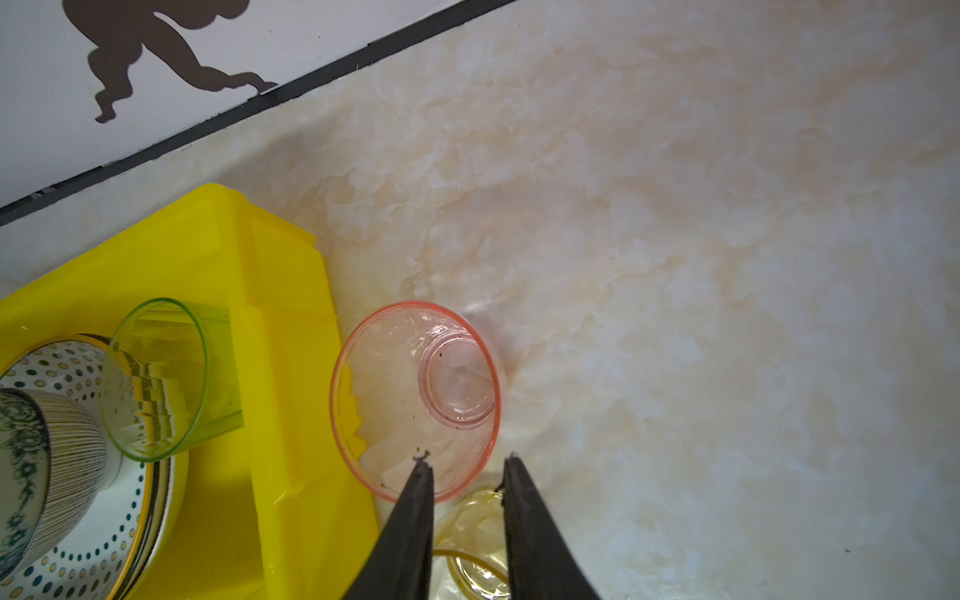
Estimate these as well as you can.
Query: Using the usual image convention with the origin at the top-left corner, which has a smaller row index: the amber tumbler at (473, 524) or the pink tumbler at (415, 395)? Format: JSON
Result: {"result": "the pink tumbler"}
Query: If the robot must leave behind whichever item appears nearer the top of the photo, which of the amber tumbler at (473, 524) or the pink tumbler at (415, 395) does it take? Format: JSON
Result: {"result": "the amber tumbler"}
